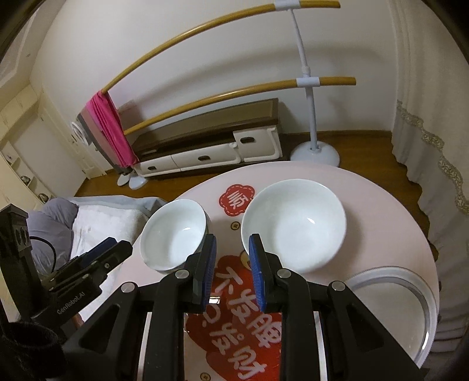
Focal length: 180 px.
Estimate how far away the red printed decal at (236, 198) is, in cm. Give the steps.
Actual size ≈ 6.9 cm
Opposite edges: (225, 212), (248, 185)
Apparent size = √((248 - 225)² + (212 - 185)²) = 35 px
Distance = focal length · actual size / apparent size = 180 · 6.9 / 35 = 35.5 cm
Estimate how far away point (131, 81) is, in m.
1.280
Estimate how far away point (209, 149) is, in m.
1.357
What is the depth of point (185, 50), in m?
1.038
